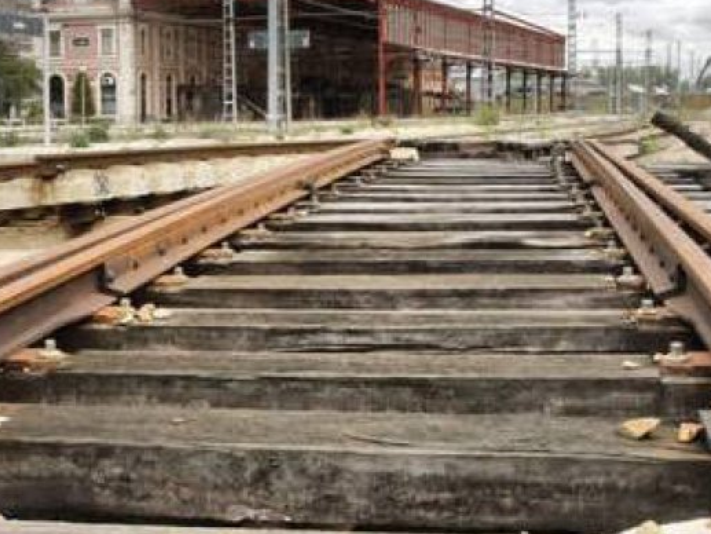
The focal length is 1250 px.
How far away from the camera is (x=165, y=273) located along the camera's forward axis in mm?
5066

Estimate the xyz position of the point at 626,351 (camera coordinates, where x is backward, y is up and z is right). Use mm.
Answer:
(-3795, -248, 801)

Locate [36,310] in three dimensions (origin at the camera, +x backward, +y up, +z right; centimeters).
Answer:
(-390, -14, -101)

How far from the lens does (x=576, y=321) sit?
4.10m

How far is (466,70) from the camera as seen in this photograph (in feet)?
246

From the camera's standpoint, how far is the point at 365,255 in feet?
19.2

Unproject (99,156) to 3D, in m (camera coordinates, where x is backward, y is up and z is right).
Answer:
(-13.34, 1.20, -2.78)

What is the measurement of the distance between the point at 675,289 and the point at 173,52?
6599 centimetres

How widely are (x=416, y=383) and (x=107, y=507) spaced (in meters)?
0.96

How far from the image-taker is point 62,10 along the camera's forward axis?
66.3 m

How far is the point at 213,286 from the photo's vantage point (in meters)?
4.81

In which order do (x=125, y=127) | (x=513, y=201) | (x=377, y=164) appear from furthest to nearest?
1. (x=125, y=127)
2. (x=377, y=164)
3. (x=513, y=201)

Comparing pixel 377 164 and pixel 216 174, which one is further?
pixel 216 174

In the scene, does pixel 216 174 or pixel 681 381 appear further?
pixel 216 174

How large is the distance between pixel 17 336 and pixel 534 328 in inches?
61.8

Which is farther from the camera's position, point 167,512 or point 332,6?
point 332,6

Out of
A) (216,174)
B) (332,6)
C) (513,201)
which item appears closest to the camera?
(513,201)

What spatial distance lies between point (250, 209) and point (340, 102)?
6663 centimetres

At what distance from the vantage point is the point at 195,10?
64.2m

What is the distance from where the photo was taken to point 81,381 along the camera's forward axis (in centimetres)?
331

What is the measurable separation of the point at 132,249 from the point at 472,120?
133ft

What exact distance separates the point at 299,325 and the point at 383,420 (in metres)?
1.14

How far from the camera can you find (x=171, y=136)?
2970cm
